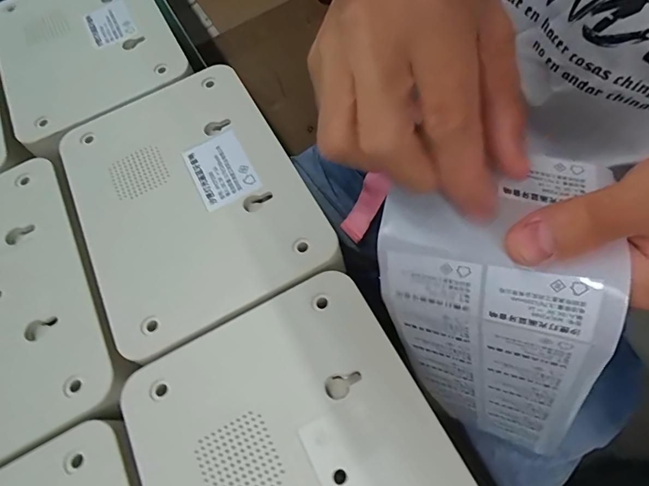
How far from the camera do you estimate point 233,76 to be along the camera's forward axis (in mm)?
233

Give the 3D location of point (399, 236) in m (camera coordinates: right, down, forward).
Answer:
(0.034, -0.003, 0.187)

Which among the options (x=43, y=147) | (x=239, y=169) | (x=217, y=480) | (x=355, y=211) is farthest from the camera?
(x=355, y=211)

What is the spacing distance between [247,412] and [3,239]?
5.84 inches

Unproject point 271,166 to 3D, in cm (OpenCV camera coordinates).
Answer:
(-2.6, -3.8, 20.3)

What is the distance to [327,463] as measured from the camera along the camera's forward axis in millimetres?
146

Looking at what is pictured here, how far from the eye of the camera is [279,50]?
781mm

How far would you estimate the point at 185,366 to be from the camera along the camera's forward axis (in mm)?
167

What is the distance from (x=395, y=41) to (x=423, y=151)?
41 mm

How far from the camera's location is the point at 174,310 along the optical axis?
17.7 cm

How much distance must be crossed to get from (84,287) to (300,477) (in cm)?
12.1

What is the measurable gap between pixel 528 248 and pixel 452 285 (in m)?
0.035

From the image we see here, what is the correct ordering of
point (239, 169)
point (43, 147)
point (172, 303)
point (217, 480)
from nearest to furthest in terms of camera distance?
point (217, 480)
point (172, 303)
point (239, 169)
point (43, 147)

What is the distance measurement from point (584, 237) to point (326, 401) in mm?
114

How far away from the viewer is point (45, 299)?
0.607ft

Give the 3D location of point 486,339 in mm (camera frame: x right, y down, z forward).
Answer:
(77, 46, 198)

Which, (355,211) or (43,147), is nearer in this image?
(43,147)

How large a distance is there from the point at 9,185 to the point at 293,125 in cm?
65.3

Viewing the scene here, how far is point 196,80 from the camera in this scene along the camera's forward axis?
233 mm

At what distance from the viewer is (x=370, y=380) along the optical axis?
0.158 metres

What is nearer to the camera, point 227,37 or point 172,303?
point 172,303

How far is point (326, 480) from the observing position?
0.144m

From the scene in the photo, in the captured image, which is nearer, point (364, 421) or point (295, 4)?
point (364, 421)
